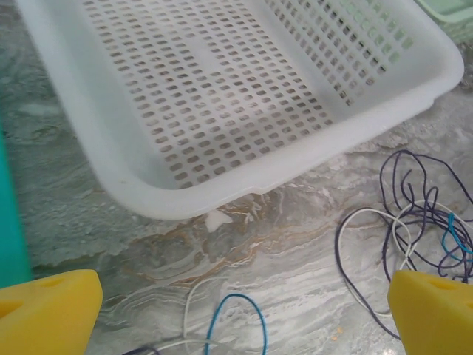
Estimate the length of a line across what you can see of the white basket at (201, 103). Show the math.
Physical span ≈ 20.8 cm
Edge pixels: (66, 109), (424, 109)
Span in the image = 424 - 66 = 358 px
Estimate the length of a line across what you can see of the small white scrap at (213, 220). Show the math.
Physical span ≈ 1.8 cm
Edge pixels: (205, 225), (225, 214)
Span in the image = √((225 - 205)² + (225 - 214)²) = 23 px
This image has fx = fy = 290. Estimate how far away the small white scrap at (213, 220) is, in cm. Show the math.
Depth = focal length · physical span / span in the image = 290 · 1.8 / 23 = 22.7 cm
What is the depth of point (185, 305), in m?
0.21
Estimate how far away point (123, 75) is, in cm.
26.9
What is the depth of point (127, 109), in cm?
25.4
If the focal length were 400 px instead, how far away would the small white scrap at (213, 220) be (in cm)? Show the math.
Depth = focal length · physical span / span in the image = 400 · 1.8 / 23 = 31.3 cm
